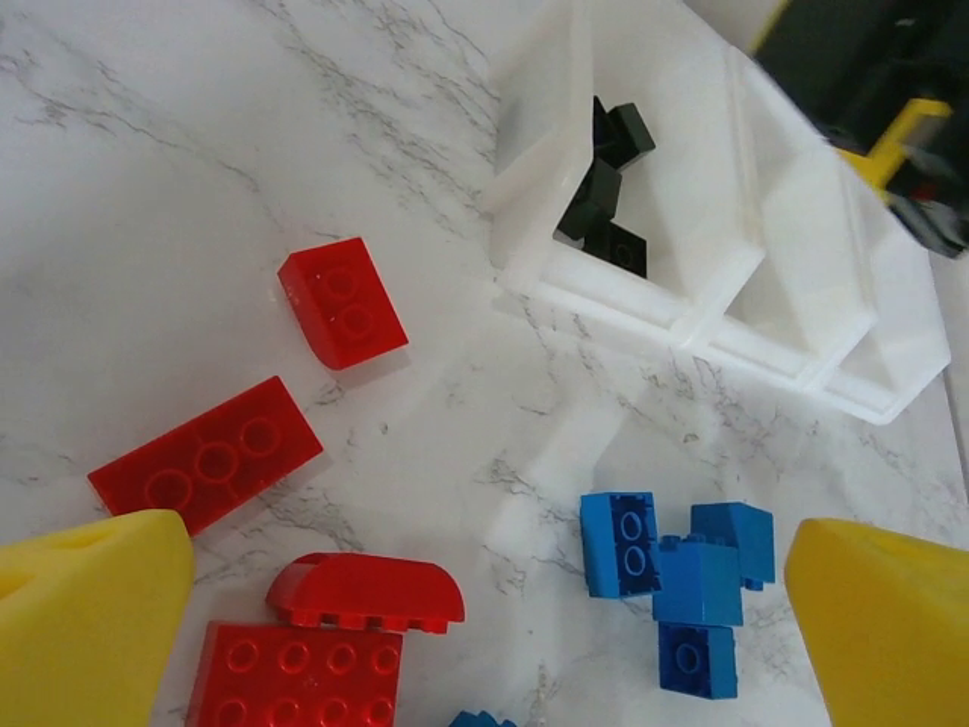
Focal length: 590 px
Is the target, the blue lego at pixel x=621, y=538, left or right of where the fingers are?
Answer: Right.
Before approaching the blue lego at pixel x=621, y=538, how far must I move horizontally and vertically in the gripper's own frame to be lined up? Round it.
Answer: Right by 6 centimetres / down by 14 centimetres.
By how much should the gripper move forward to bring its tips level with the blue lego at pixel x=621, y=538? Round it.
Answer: Approx. 14 centimetres.
